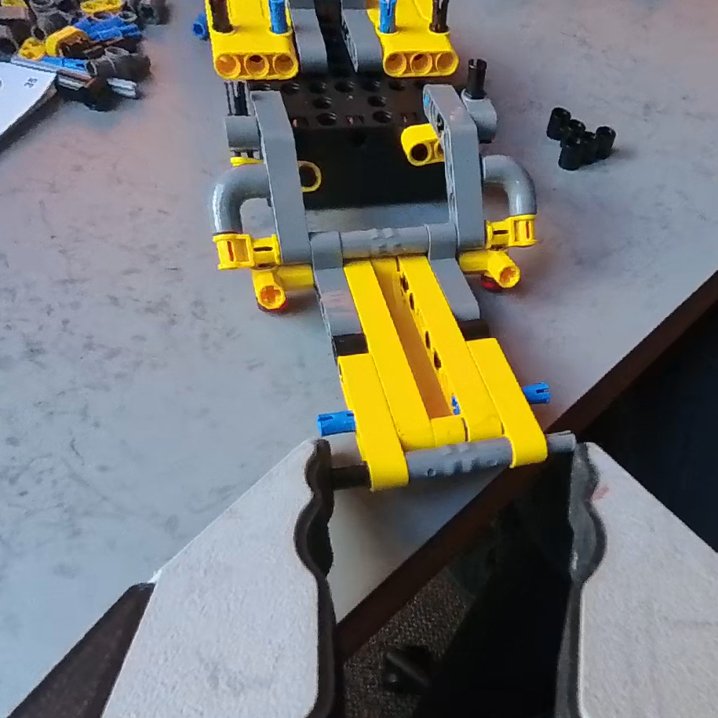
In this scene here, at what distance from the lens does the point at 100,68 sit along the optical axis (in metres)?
0.251

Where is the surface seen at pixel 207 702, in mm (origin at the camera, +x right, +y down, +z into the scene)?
(-18, 41, 70)

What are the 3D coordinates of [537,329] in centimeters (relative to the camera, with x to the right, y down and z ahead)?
(5.4, -0.6, 18.8)

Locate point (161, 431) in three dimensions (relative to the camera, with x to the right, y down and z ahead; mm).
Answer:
(-46, 20, 162)

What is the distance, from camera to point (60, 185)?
223mm

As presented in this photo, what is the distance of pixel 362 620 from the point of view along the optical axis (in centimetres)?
13.6

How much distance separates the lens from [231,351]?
7.08 inches

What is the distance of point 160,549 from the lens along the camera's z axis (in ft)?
0.461

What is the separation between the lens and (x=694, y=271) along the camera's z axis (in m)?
0.207

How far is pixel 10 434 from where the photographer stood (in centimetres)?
16.1

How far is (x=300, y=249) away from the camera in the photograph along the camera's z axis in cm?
17.7

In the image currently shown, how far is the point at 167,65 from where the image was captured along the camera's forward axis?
271 mm
